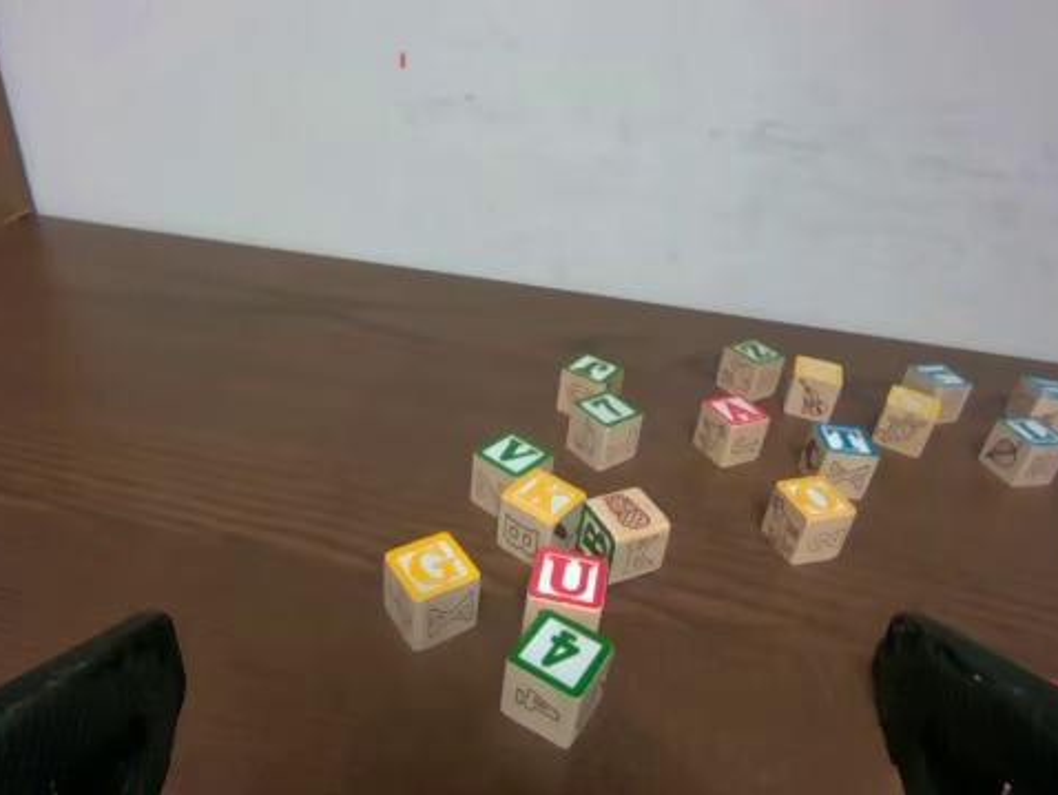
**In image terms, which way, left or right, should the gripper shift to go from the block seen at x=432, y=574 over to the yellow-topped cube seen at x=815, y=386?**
Right

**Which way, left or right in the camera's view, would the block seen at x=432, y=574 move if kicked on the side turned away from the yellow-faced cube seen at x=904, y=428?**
Right

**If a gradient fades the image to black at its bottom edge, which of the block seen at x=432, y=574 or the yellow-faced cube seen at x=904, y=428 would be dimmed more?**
The block

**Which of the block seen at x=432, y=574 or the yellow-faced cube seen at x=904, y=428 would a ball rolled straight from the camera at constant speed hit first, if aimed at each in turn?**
The block

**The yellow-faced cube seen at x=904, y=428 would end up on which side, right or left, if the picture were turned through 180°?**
Left

